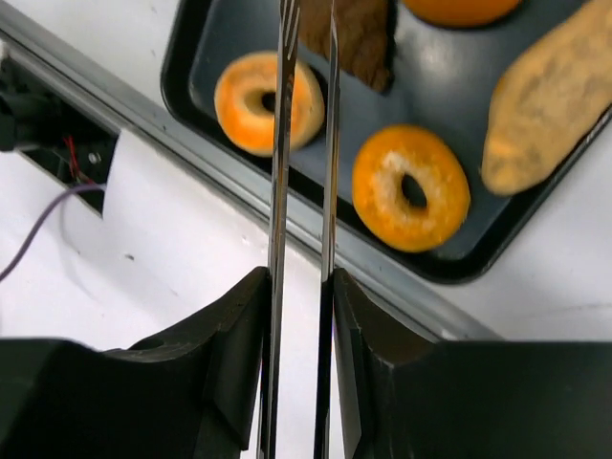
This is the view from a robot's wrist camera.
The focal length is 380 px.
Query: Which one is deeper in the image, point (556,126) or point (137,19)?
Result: point (137,19)
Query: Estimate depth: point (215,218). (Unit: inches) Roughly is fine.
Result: 16
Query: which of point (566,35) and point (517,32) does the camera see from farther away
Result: point (517,32)
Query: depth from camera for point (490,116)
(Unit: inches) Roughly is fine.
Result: 10
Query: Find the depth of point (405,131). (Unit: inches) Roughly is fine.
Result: 11
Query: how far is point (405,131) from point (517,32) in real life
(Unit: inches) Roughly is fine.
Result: 4
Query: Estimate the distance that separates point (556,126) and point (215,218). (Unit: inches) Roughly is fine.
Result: 12
